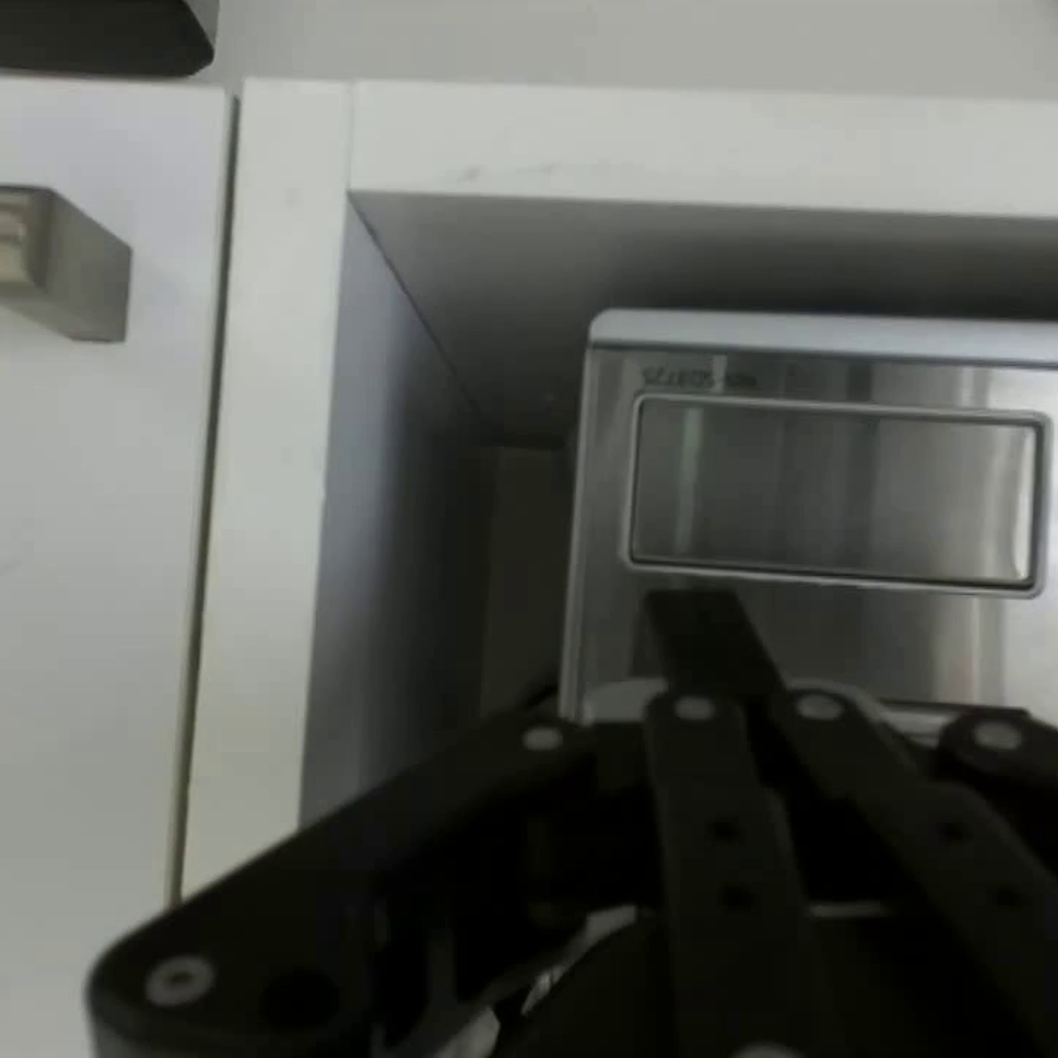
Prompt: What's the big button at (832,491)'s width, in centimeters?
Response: 3.0 cm

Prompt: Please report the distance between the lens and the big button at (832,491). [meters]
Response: 0.183 m

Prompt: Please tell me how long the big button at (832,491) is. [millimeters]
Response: 70 mm

